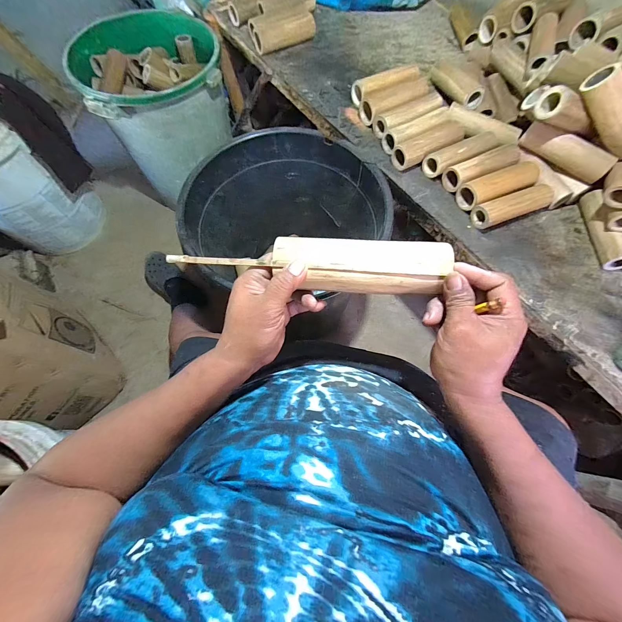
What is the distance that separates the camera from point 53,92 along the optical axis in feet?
4.866

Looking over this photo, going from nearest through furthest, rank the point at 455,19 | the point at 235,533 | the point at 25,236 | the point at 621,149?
the point at 235,533 → the point at 621,149 → the point at 455,19 → the point at 25,236

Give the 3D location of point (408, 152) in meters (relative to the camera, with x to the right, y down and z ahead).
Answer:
(0.220, -0.355, 0.644)

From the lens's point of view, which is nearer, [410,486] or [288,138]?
[410,486]

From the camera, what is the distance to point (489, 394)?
0.261m

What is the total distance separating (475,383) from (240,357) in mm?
217

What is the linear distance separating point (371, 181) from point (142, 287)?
39.59 inches

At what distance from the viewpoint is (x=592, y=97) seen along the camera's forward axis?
0.536m

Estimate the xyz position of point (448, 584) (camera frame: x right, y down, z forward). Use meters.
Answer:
(0.092, 0.184, 0.193)

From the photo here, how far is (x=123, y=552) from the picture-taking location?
192 millimetres

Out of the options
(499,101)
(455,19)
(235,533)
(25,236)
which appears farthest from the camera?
(25,236)

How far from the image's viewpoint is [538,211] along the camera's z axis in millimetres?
658

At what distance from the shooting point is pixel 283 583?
7.03 inches

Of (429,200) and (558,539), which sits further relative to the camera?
(429,200)

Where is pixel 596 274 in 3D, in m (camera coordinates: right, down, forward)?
(0.609, -0.078, 0.612)

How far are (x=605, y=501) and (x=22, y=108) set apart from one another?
6.230 ft

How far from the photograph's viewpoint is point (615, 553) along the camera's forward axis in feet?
0.779

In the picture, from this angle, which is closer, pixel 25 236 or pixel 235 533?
pixel 235 533

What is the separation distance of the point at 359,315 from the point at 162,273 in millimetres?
759

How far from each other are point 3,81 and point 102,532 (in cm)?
127.4

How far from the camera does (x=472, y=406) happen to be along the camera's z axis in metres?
0.264

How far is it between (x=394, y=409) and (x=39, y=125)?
1.345m

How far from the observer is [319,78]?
2.665ft
